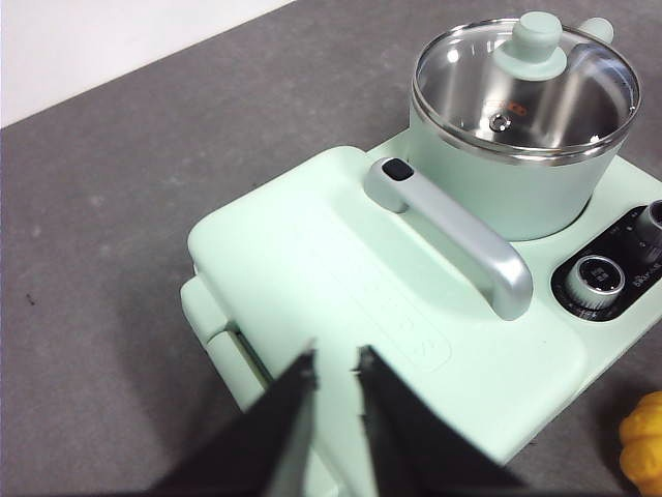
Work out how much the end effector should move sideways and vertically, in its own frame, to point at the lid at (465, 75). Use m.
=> Right 0.099 m; up 0.070 m
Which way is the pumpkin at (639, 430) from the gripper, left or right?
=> Right
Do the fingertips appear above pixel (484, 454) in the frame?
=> Yes
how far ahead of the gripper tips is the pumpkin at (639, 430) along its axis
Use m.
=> Approximately 0.123 m
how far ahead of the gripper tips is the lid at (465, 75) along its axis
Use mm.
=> Approximately 277 mm
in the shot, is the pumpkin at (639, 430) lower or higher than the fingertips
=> Lower
